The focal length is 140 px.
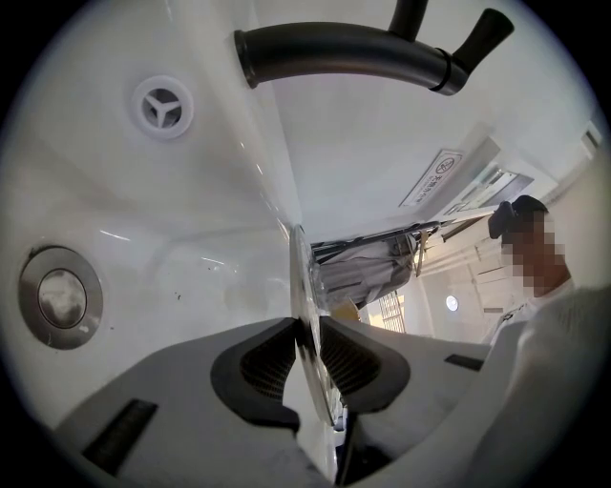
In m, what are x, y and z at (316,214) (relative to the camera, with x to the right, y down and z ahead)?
(0.030, -0.085, 0.408)

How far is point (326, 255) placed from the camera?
608mm

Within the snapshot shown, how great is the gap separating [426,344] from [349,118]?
10.47 inches

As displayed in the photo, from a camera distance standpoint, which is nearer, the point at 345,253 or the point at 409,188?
the point at 409,188

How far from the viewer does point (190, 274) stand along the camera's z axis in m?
0.130

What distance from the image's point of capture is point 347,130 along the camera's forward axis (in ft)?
0.618

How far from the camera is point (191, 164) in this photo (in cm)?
6.9

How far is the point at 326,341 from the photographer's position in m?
0.093

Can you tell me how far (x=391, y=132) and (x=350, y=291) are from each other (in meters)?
0.772

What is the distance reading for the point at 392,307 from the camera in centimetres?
431.4

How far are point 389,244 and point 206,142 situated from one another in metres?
0.936

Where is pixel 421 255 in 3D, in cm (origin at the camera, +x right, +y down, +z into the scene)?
(63.3, 6.4, 66.5)

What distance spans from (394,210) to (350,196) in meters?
0.245

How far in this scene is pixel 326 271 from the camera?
0.809 m

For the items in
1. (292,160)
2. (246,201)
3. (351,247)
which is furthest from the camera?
(351,247)

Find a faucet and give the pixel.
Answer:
(343, 53)

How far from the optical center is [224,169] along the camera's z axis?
3.22 inches

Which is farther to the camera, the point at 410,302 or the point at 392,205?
the point at 410,302

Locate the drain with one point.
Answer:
[59,295]
